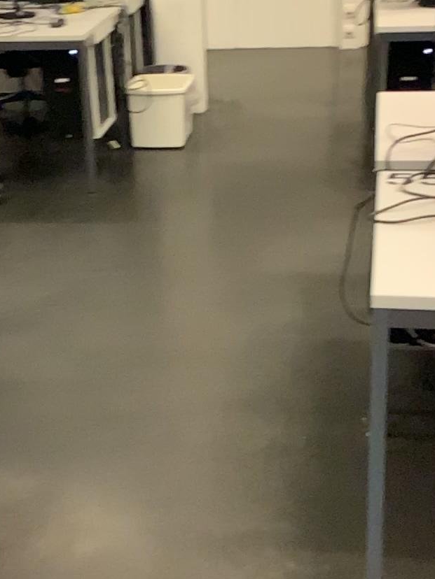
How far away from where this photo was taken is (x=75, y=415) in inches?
124

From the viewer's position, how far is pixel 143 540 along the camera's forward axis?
259 centimetres

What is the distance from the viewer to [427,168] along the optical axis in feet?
9.05

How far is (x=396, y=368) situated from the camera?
3.32 m

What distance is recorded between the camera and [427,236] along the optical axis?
228cm

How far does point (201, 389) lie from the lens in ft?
10.7

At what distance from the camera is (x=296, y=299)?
385 cm

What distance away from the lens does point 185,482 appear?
2.81 metres

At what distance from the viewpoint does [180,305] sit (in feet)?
12.6
